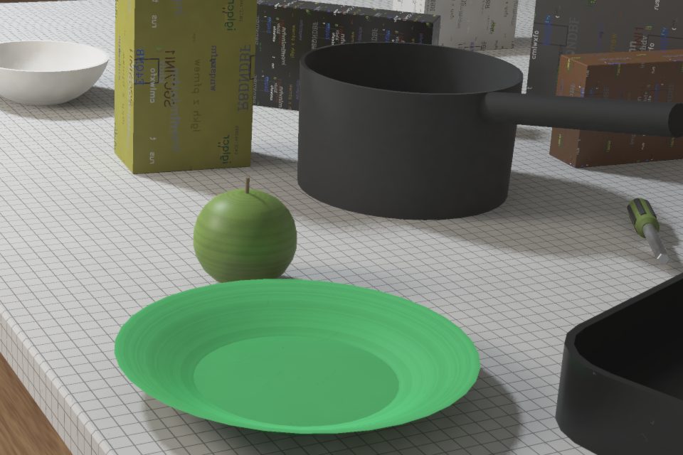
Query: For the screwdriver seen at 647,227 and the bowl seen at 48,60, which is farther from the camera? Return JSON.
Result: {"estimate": "bowl"}
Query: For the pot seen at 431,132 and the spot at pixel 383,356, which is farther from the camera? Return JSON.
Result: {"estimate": "pot seen at 431,132"}
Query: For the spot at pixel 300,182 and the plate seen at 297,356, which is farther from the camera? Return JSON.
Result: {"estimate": "spot at pixel 300,182"}
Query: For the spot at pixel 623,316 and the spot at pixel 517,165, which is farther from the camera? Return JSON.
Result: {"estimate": "spot at pixel 517,165"}
